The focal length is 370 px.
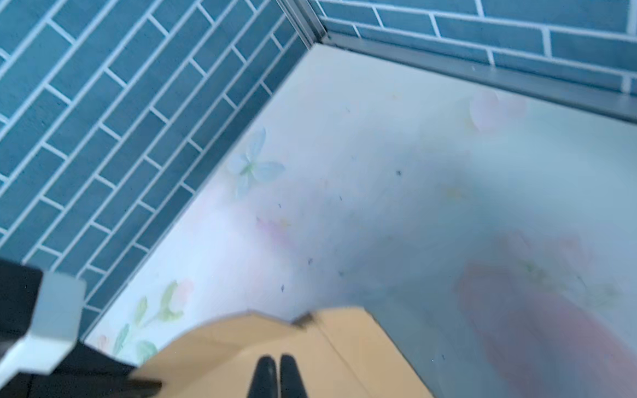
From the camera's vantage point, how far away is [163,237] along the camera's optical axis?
634mm

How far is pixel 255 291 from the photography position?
44.8 cm

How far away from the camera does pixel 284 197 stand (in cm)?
49.1

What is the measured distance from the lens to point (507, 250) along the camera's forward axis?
1.124 feet

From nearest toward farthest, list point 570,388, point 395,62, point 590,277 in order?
point 570,388, point 590,277, point 395,62

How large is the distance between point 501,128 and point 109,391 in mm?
392

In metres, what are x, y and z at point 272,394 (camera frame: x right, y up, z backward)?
(-0.010, -0.039, -0.082)

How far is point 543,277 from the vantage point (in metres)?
0.323

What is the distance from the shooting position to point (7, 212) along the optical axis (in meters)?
0.458

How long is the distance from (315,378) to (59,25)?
0.472m

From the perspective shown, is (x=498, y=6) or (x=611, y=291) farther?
(x=498, y=6)

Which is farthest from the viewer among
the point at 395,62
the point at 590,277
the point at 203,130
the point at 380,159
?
the point at 203,130

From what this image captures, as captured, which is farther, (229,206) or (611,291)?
(229,206)

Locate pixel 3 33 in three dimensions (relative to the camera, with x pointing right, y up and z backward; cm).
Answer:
(-36.9, 18.0, -37.4)

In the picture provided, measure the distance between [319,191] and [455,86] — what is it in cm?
19.4

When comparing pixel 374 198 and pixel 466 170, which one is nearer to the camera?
pixel 466 170

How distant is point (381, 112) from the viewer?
473 mm

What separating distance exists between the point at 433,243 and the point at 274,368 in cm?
30.6

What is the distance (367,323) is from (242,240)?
0.335m

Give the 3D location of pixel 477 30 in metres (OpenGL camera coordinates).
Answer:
(0.172, 0.175, -0.417)

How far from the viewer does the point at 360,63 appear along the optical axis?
0.530m

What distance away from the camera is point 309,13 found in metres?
0.607

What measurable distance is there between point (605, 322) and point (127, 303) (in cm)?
55.5
